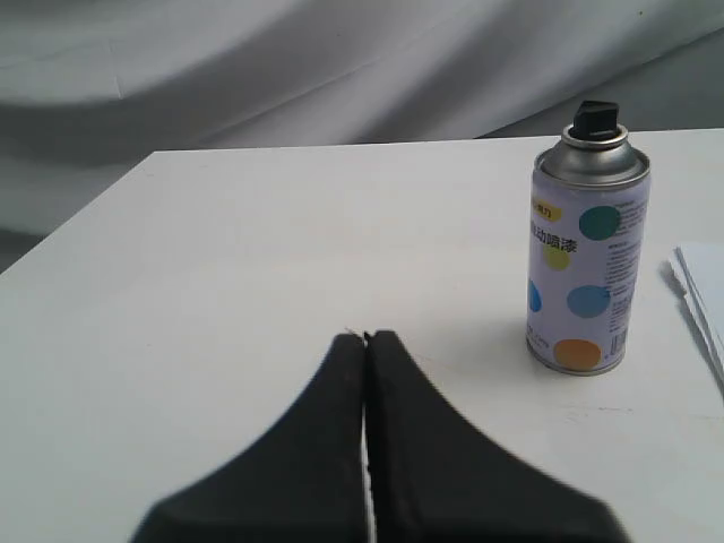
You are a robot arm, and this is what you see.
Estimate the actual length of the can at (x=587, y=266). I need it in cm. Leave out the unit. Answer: 16.4
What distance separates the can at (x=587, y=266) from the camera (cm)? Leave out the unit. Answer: 30.0
